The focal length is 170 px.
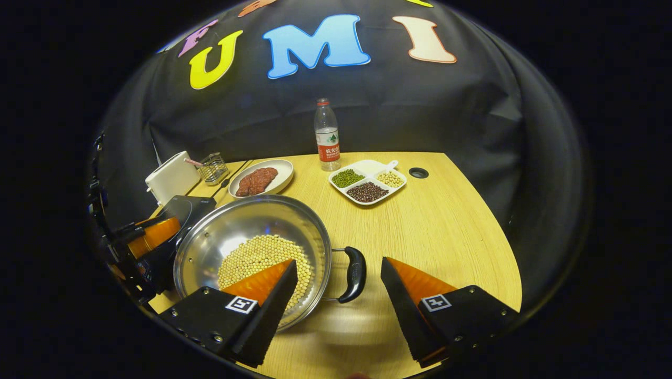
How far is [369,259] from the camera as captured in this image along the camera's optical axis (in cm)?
23.6

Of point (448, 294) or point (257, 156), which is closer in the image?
point (448, 294)

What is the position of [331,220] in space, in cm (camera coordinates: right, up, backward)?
(-0.9, -6.7, -32.2)

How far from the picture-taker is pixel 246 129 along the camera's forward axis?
555 millimetres

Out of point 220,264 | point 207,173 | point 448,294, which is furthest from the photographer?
point 207,173

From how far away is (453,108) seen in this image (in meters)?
0.376

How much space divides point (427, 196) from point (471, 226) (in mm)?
126

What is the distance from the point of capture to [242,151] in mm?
618

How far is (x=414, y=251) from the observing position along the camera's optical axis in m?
0.232

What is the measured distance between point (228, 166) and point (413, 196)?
0.720 meters

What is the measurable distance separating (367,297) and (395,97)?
0.550m

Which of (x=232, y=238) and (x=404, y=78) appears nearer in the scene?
(x=232, y=238)

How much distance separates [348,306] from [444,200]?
0.303m

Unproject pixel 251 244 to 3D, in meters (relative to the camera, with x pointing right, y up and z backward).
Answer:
(-0.151, -0.111, -0.261)

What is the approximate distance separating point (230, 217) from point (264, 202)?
0.083 m

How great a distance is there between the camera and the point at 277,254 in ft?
0.791

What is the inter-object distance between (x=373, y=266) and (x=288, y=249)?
13.5 centimetres

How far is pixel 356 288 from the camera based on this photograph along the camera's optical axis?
0.130m

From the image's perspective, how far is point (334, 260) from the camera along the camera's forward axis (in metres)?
0.242

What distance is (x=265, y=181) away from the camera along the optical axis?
45.0 cm

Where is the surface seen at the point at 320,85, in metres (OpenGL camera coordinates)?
(-0.048, 0.367, -0.430)

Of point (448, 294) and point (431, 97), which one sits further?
point (431, 97)

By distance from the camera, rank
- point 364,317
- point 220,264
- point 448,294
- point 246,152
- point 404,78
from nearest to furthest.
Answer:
point 448,294
point 364,317
point 220,264
point 404,78
point 246,152
